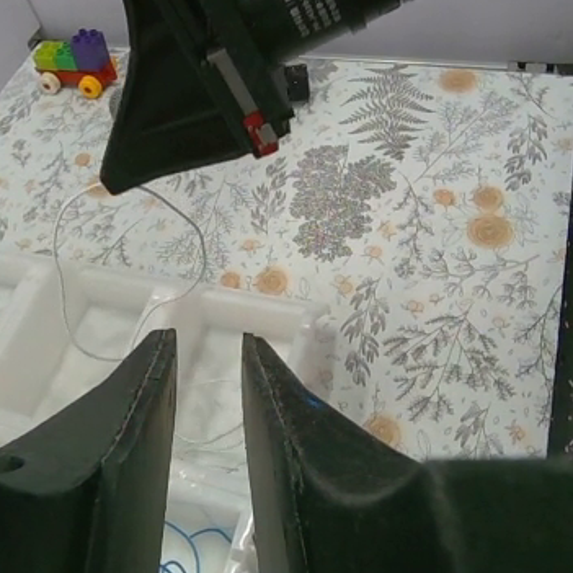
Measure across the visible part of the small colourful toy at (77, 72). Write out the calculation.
Actual size ~ 6.8 cm
Endpoints: (68, 42), (85, 97)
Size in the image = sqrt((85 - 68)**2 + (97 - 42)**2) = 58 px
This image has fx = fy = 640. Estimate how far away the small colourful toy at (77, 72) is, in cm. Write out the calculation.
Distance = focal length * actual size / size in the image = 640 * 6.8 / 58 = 75.0 cm
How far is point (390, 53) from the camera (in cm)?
79.4
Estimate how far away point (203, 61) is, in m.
0.244
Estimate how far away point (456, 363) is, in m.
0.512
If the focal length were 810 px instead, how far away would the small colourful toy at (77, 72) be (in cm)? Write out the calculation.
Distance = focal length * actual size / size in the image = 810 * 6.8 / 58 = 95.0 cm
